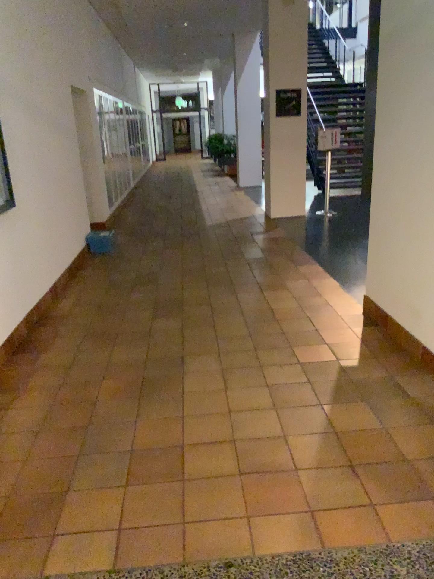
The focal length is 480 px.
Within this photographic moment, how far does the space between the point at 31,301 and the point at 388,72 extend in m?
3.18

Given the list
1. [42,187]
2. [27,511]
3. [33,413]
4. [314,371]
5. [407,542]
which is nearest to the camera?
[407,542]

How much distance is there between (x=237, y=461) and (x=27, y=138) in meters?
3.31

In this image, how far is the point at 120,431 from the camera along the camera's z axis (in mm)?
2482

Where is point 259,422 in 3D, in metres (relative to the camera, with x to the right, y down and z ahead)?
(0.23, 0.73, 2.50)

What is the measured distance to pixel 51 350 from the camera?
3.49 meters

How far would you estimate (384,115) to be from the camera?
3291 mm

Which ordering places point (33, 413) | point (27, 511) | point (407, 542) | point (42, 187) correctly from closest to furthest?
point (407, 542)
point (27, 511)
point (33, 413)
point (42, 187)

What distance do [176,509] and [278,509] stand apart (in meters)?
0.41

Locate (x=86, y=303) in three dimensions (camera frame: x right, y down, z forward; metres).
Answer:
(-1.20, 0.18, 4.43)

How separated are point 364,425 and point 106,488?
1.28 metres

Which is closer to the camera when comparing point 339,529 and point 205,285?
point 339,529

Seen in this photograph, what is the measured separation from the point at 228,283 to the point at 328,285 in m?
0.98

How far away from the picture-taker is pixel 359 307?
3926 millimetres

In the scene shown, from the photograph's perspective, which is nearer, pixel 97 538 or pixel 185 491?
pixel 97 538

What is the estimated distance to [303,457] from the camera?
2.21 m

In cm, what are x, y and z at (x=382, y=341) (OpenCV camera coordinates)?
(115, 41, 334)

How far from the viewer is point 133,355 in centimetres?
337

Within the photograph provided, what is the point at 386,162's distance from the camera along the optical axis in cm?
331

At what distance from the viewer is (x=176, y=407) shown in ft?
8.84

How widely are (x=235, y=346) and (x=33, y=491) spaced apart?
1693 mm

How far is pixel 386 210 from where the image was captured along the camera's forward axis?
3357mm

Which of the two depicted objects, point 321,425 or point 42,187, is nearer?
point 321,425
